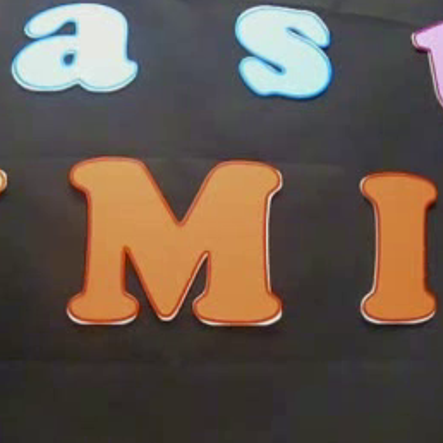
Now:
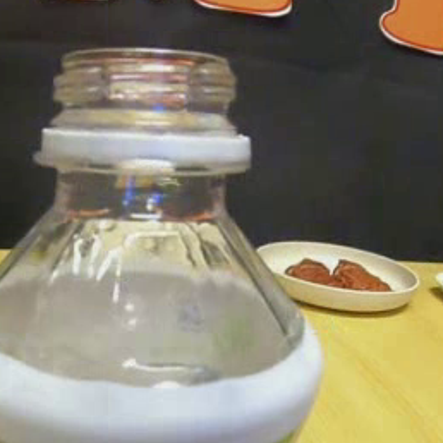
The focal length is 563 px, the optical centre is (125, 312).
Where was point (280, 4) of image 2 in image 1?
[272, 311]
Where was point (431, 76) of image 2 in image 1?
[408, 346]
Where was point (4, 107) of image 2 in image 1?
[46, 420]
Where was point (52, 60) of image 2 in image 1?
[80, 377]
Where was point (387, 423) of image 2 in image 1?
out of view
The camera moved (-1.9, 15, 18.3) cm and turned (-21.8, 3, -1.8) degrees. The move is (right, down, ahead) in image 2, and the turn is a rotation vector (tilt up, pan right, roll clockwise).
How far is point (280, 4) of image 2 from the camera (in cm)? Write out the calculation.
Match in image 1: (272, 311)
Lens distortion: too large to triangulate
Depth ≈ 62.9 cm
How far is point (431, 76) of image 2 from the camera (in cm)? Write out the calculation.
Match in image 1: (408, 346)
Lens distortion: too large to triangulate
Depth ≈ 68.3 cm
